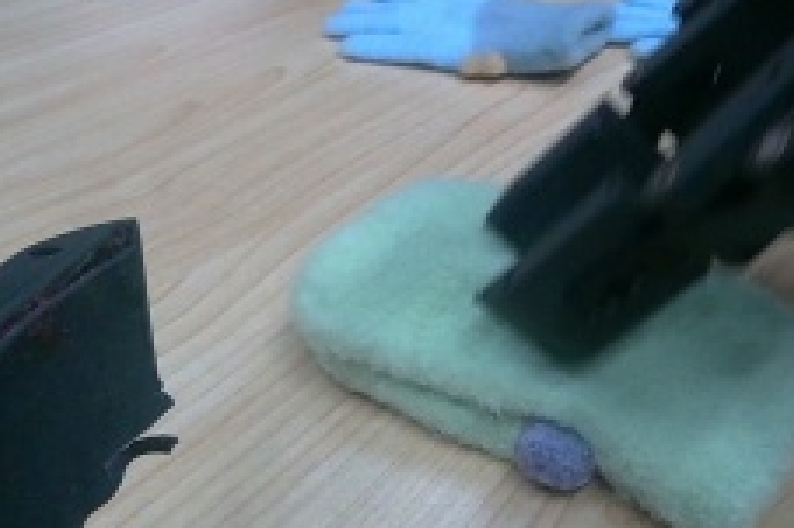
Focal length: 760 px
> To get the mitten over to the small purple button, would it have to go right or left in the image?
left
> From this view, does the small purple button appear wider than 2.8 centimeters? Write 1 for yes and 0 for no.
0
